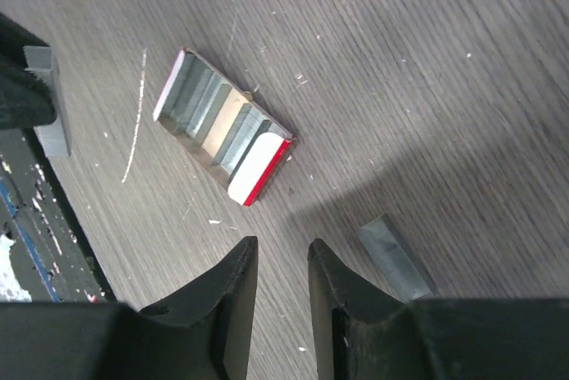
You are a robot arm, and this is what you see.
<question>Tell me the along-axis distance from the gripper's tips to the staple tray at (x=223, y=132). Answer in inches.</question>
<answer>The staple tray at (x=223, y=132) is 1.8 in ahead.</answer>
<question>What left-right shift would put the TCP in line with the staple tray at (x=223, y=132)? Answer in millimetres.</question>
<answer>From here, 26 mm left.</answer>
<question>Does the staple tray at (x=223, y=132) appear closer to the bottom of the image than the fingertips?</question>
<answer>No.</answer>
